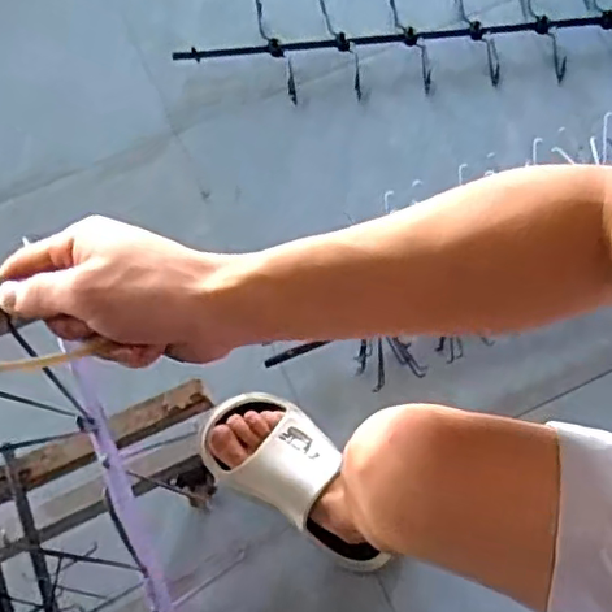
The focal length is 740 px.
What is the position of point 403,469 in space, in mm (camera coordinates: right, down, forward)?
(54, 90, 398)

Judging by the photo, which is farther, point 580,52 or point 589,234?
point 580,52

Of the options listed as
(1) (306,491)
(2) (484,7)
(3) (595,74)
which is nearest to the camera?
(1) (306,491)

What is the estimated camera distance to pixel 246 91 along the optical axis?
1.031m

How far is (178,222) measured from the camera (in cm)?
104.4

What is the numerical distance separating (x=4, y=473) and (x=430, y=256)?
516 mm

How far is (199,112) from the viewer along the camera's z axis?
40.31 inches

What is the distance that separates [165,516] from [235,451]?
0.151 metres

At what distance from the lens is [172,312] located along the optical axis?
365 mm

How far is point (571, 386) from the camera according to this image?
84.0 cm

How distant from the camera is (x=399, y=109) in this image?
3.380ft

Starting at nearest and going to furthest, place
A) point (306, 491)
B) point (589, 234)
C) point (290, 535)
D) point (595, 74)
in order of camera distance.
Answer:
point (589, 234) < point (306, 491) < point (290, 535) < point (595, 74)

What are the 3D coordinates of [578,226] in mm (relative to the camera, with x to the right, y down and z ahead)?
(135, -39, 354)

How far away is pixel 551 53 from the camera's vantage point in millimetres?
1002

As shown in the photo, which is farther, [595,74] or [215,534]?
[595,74]

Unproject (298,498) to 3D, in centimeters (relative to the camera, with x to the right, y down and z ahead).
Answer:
(-0.7, 19.1, 72.8)

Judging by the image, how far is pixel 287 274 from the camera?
36.4 centimetres

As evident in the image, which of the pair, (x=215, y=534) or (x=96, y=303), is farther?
(x=215, y=534)

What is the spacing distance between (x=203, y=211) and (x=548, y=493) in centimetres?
73.8

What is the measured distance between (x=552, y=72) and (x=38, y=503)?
826mm

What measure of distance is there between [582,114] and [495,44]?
0.152m

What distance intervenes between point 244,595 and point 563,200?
61.4cm

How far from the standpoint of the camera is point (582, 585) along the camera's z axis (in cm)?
37.6
